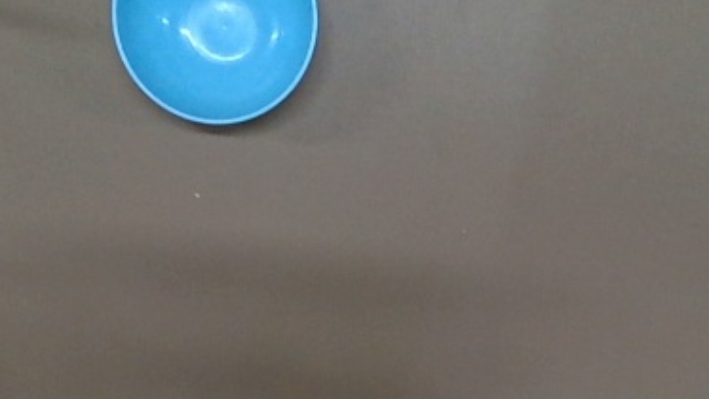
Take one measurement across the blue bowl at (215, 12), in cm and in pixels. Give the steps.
Physical size ≈ 13.3 cm
Opposite edges: (113, 16), (316, 16)
Apparent size = 316 - 113 = 203 px
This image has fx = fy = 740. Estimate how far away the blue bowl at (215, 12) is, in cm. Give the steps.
Depth = focal length × physical size / apparent size = 740 × 13.3 / 203 = 48.5 cm
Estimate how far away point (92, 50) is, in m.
0.53
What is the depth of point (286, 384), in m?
0.60
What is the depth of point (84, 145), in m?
0.55
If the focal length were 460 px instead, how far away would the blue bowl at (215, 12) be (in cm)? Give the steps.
Depth = focal length × physical size / apparent size = 460 × 13.3 / 203 = 30.1 cm
